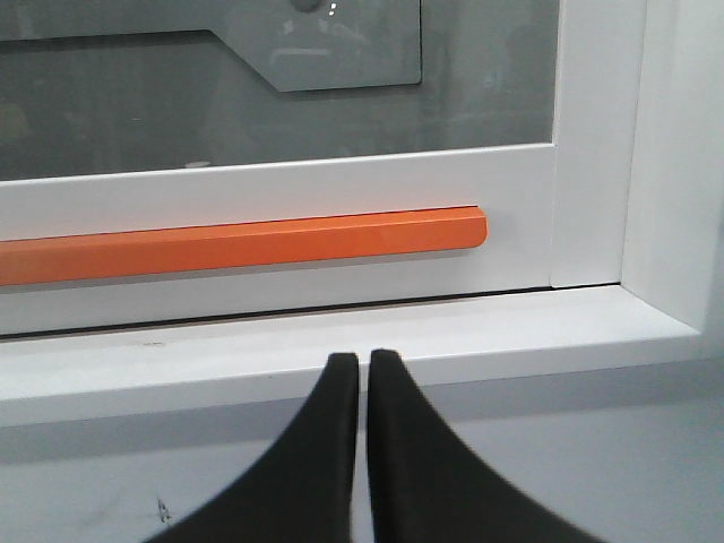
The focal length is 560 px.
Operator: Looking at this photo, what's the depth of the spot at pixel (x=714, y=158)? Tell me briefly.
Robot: 332 millimeters, roughly.
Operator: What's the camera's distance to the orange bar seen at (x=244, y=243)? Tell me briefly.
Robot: Depth: 354 millimeters.
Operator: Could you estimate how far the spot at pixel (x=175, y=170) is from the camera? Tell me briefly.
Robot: 358 millimeters.
